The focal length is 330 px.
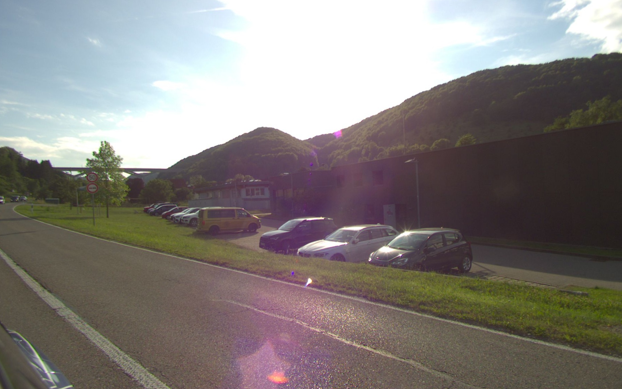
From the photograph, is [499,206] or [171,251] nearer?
[171,251]

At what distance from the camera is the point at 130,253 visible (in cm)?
924

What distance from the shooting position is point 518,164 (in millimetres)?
18816

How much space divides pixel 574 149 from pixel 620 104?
42.2m

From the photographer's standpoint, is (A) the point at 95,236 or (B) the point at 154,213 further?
(B) the point at 154,213

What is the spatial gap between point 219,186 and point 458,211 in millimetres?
55606

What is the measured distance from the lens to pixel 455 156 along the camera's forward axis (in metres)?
22.0

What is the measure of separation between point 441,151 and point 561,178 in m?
7.16

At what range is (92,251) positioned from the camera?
9.50 metres

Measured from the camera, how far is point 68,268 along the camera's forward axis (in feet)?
23.3

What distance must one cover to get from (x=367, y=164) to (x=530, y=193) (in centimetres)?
1291

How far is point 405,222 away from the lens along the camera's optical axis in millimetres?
26865

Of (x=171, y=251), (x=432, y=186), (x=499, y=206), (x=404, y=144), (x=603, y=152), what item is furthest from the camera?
(x=404, y=144)

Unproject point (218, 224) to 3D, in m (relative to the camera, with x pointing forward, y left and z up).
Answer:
(24.21, 6.79, -2.13)

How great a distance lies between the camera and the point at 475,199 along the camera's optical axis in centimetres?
2104

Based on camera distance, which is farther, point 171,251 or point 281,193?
point 281,193

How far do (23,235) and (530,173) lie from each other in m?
24.6

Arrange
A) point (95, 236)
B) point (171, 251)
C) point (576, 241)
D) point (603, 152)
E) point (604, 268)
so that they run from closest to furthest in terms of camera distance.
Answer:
point (171, 251) < point (604, 268) < point (95, 236) < point (603, 152) < point (576, 241)

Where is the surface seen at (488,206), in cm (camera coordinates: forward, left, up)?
(2030, -1069, -68)

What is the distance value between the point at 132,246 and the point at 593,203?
20.0 meters

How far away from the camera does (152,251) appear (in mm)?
9839

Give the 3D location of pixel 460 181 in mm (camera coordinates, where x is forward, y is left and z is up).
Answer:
(21872, -9717, 820)

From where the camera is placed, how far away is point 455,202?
22059 millimetres
